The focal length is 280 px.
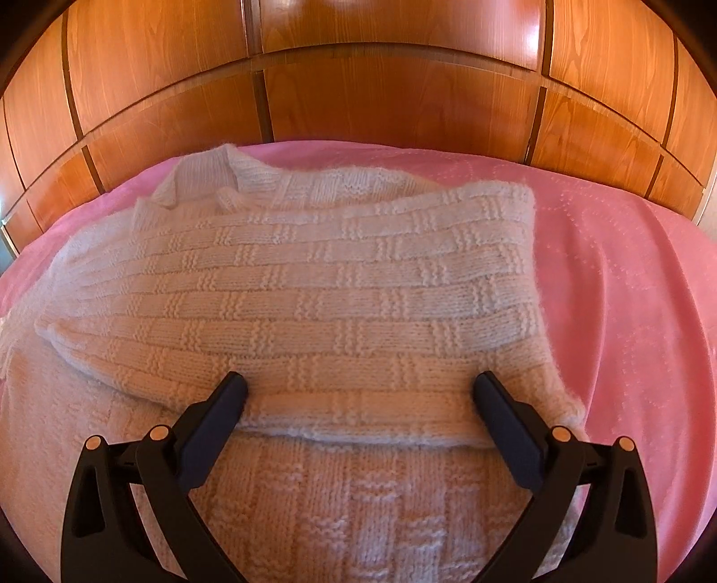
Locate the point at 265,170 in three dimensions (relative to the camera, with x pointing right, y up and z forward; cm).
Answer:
(-6.8, 9.7, 18.8)

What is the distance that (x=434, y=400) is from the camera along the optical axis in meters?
0.099

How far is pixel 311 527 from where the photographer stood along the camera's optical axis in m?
0.073

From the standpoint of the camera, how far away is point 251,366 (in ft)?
0.362

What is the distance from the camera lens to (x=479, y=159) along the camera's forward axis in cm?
27.1

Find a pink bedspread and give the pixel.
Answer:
[628, 292]

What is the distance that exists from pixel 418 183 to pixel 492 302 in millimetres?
94

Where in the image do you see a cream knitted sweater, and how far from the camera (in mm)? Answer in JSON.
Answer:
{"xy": [314, 287], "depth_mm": 130}

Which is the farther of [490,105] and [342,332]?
[490,105]

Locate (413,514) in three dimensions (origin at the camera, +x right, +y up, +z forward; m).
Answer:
(0.022, -0.080, 0.076)

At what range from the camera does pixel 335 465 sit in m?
0.089

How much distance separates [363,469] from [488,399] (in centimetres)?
5.3

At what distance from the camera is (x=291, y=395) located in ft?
0.334

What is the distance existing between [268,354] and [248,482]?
5.6 cm

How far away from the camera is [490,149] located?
31.9 cm

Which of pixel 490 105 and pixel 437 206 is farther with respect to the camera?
pixel 490 105

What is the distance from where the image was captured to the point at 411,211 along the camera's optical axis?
150 mm

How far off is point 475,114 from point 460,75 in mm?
60

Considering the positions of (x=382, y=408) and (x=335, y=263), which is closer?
(x=382, y=408)
